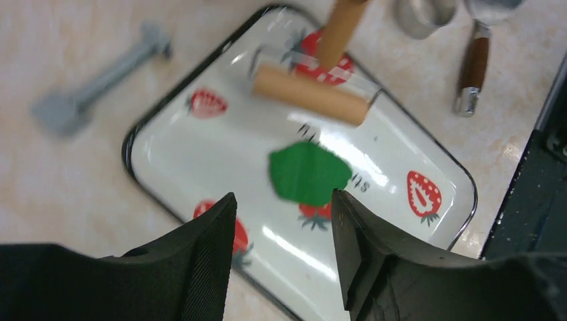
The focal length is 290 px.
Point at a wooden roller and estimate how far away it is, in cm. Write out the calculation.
Pixel: (296, 89)
Opposite edges: (255, 77), (367, 112)
Size in pixels = sqrt((367 - 255)^2 + (112 - 77)^2) = 117 px
True size: about 10.4 cm
Depth = focal length * true size / size in pixels = 290 * 10.4 / 117 = 25.8 cm
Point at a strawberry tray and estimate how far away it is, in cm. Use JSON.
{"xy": [199, 145], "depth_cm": 31.0}
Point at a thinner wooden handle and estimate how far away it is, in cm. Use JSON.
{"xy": [477, 61], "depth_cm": 37.9}
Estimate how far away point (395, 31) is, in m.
0.380
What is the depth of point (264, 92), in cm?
24.9
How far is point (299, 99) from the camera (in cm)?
25.5
